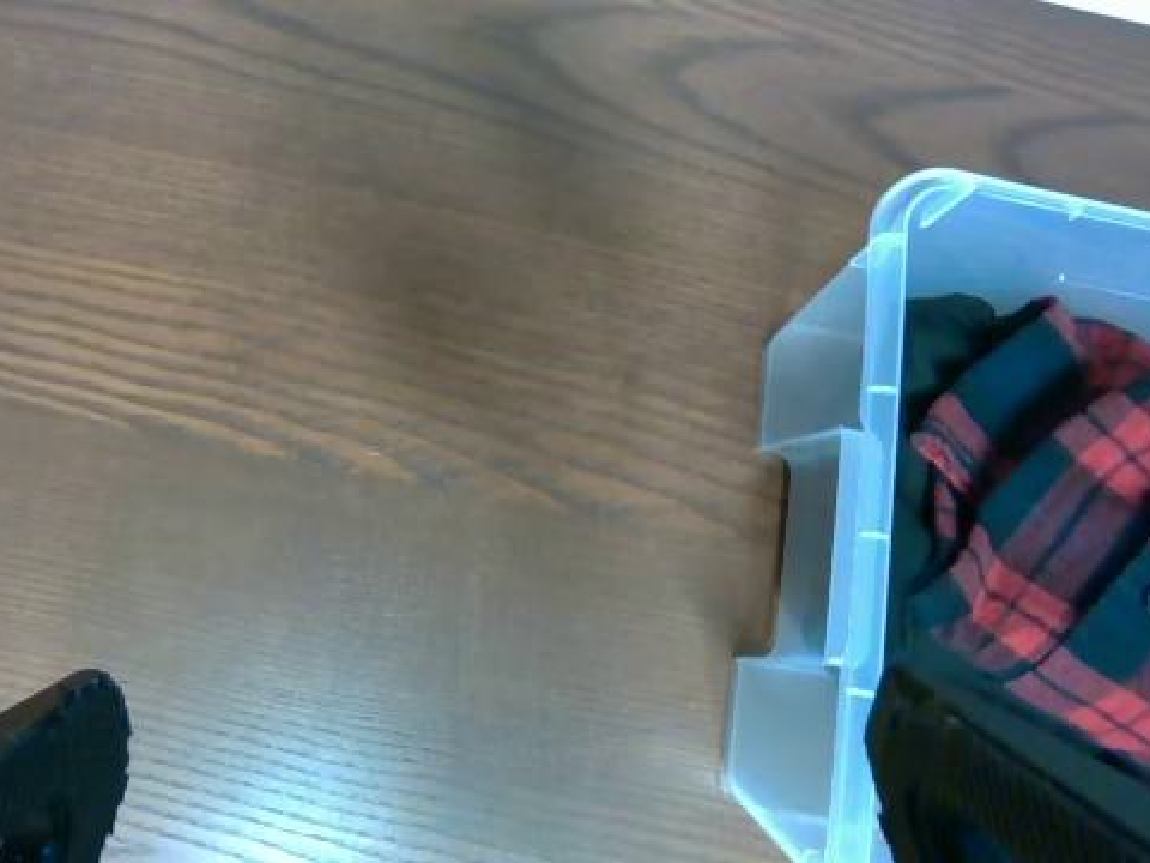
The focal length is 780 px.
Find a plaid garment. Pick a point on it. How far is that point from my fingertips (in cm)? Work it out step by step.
Where the fingertips would meet: at (472, 709), depth ≈ 9.5 cm
Plaid garment: at (1079, 439), depth ≈ 29.6 cm
Ahead = object depth - fingertip depth = 29.6 - 9.5 = 20.1 cm
Right of the fingertips ≈ 23.1 cm
Down from the fingertips ≈ -3.1 cm
Total distance = √(ahead² + right² + down²) = √(20.1² + 23.1² + (-3.1)²) = 30.8 cm
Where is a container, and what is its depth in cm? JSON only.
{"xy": [978, 236], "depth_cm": 30.2}
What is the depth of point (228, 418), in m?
0.372
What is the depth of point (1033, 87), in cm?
44.8
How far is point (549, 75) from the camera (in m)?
0.420
